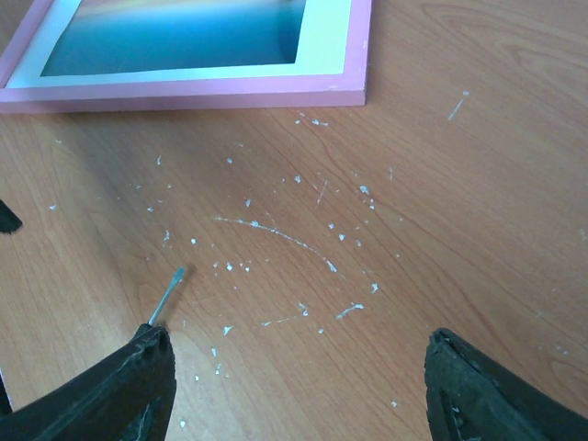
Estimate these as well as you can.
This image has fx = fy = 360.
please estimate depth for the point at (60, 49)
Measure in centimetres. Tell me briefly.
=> From where the picture was taken, the point at (60, 49) is about 42.6 centimetres away.
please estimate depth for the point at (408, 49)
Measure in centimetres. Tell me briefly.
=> From where the picture was taken, the point at (408, 49) is about 33.5 centimetres away.
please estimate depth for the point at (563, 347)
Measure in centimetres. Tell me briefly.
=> From where the picture was taken, the point at (563, 347) is about 21.9 centimetres away.
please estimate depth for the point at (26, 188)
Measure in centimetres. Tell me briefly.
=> From where the picture was taken, the point at (26, 188) is about 36.3 centimetres away.
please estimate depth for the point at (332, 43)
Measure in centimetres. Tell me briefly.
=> From where the picture was taken, the point at (332, 43) is about 33.8 centimetres away.
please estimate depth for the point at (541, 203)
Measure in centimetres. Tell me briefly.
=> From where the picture was taken, the point at (541, 203) is about 25.5 centimetres away.
